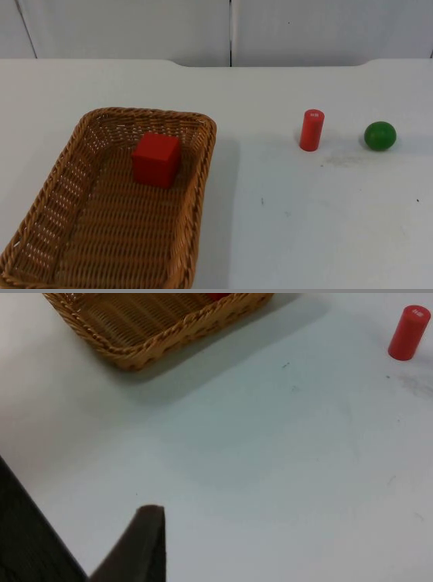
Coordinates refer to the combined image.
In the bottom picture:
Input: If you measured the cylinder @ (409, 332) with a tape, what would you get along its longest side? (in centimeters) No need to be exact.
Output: 7 centimeters.
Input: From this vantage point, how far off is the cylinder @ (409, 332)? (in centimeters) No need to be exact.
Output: 52 centimeters.
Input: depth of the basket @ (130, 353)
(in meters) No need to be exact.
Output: 0.49 meters.
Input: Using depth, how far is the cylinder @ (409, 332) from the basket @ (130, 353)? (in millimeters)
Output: 306 millimeters.
